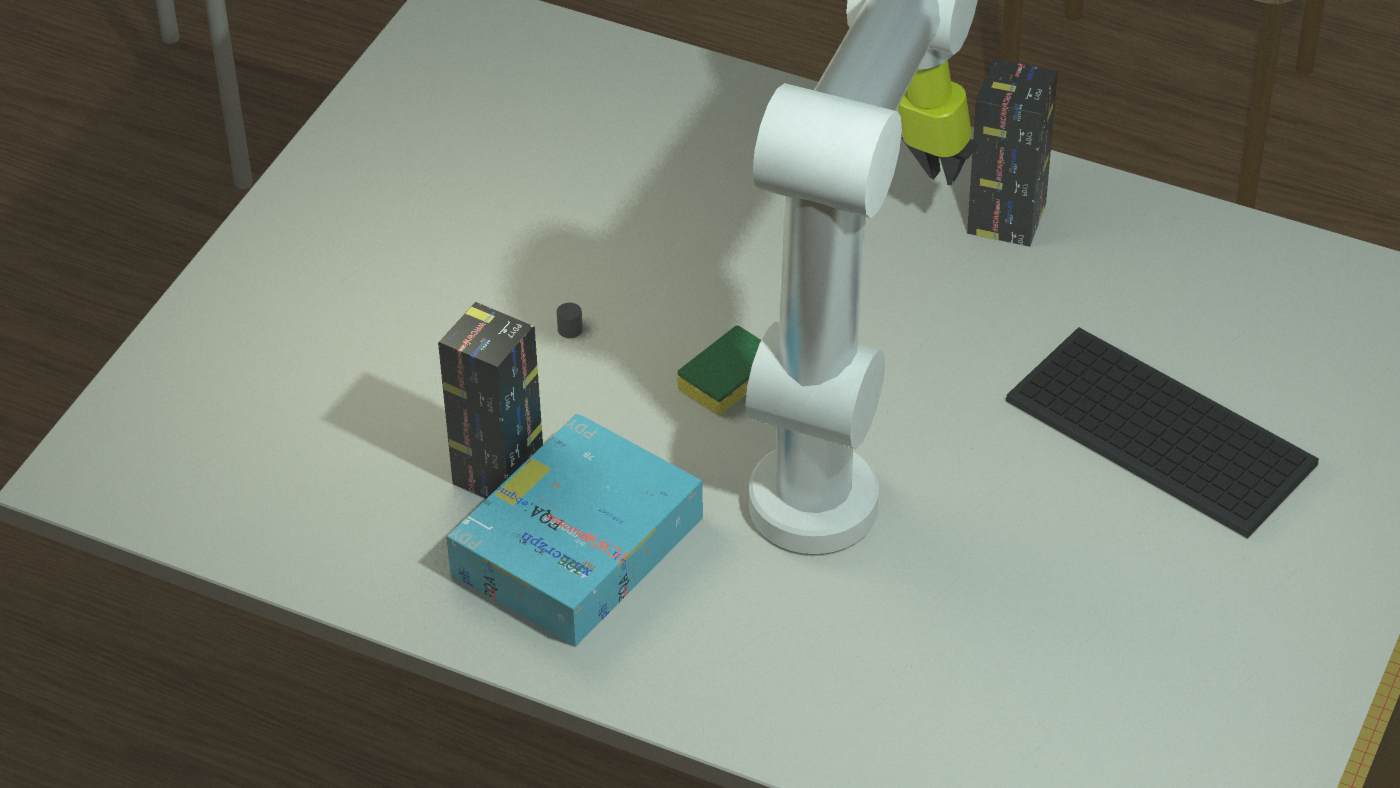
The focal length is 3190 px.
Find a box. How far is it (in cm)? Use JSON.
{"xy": [490, 397], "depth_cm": 313.7}
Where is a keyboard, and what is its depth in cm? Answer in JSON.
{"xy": [1163, 431], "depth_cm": 328.9}
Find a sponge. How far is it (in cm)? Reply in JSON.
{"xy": [720, 371], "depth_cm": 334.2}
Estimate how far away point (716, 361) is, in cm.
335.2
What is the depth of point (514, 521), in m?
3.159
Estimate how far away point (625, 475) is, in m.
3.200
